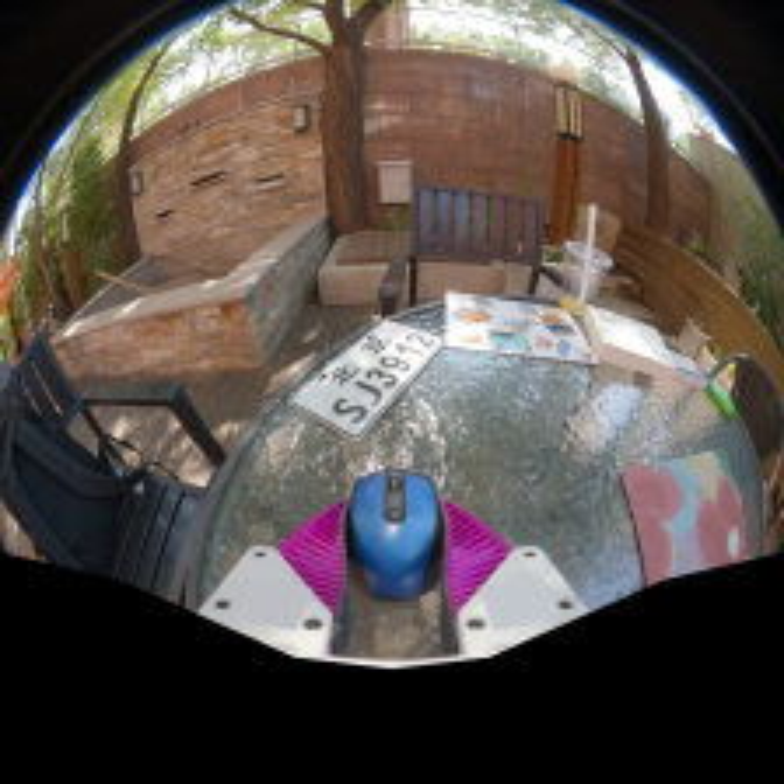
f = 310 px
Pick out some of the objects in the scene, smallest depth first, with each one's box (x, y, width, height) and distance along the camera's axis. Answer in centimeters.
- white license plate: [290, 322, 151, 116]; 31.2 cm
- sticker sheet: [444, 294, 154, 70]; 39.8 cm
- clear plastic cup: [560, 242, 52, 70]; 42.4 cm
- dark wooden bench: [378, 186, 182, 129]; 89.9 cm
- white box: [378, 161, 35, 42]; 235.6 cm

